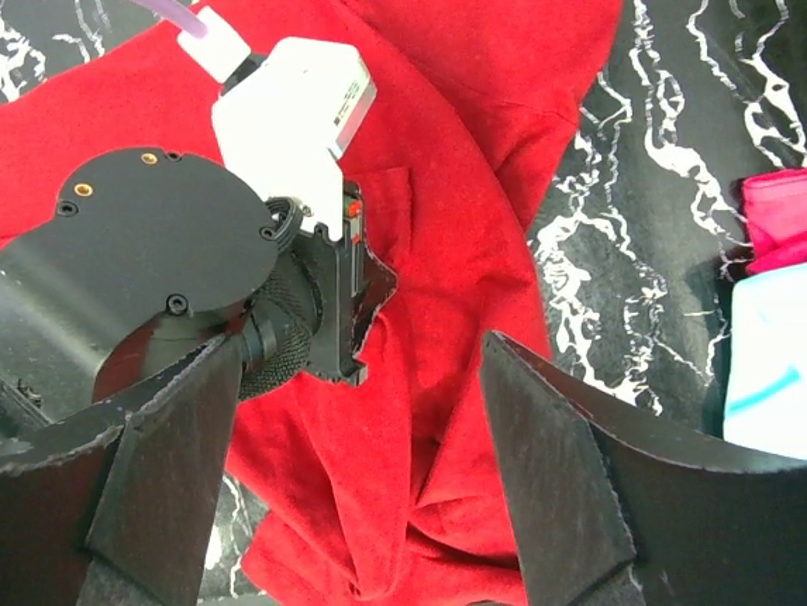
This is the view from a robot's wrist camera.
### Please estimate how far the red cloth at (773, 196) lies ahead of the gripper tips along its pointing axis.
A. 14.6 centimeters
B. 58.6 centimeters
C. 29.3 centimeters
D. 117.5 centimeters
A. 14.6 centimeters

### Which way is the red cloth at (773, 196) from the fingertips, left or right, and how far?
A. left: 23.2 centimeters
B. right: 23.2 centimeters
B. right: 23.2 centimeters

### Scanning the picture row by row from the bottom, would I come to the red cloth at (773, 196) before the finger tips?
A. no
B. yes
A. no

